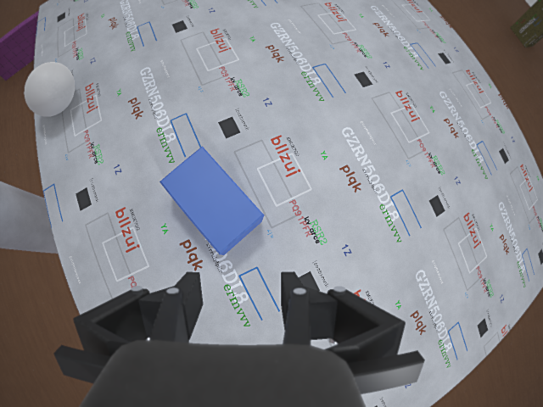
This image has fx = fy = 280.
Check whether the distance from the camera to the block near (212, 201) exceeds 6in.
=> yes
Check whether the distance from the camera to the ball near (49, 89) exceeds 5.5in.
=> yes
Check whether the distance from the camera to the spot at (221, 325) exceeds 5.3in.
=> yes
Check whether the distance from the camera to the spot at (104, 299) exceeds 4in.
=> yes
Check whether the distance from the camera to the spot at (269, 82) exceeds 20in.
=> no
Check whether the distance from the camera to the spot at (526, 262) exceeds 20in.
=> no
